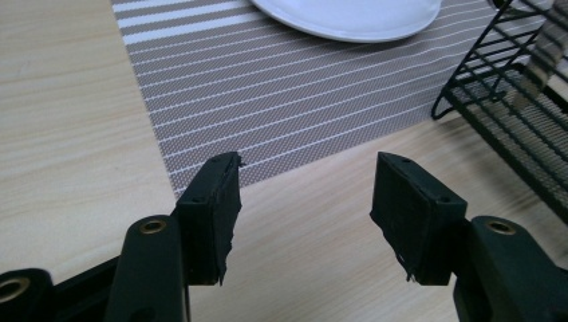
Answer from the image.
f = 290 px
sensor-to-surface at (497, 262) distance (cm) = 5.7
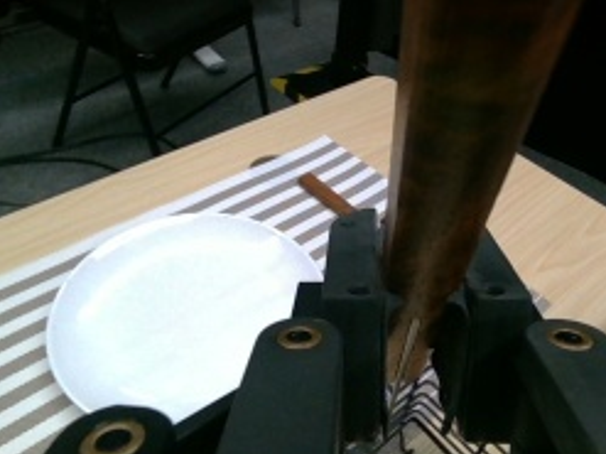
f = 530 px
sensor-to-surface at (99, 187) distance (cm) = 52.7
